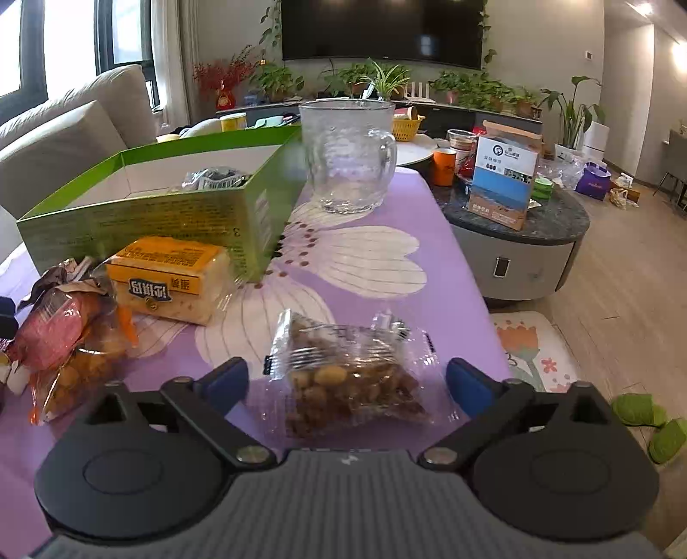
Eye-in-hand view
how much further is the spot at (491, 105) than the spot at (265, 244) from the cam
Answer in a sentence.
In this image, the spot at (491, 105) is behind the spot at (265, 244) by roughly 183 cm.
Is it the spot at (447, 75) or the spot at (128, 339) that's closer to the camera? Answer in a sentence.
In this photo, of the spot at (447, 75) and the spot at (128, 339), the one closer to the camera is the spot at (128, 339).
Tell me how far into the scene the spot at (197, 265) sits, measured from the camera. Answer in a sentence.
The spot at (197, 265) is at a depth of 16 cm.
From the viewpoint of this shot, is the spot at (525, 63) under 380 cm away?
yes
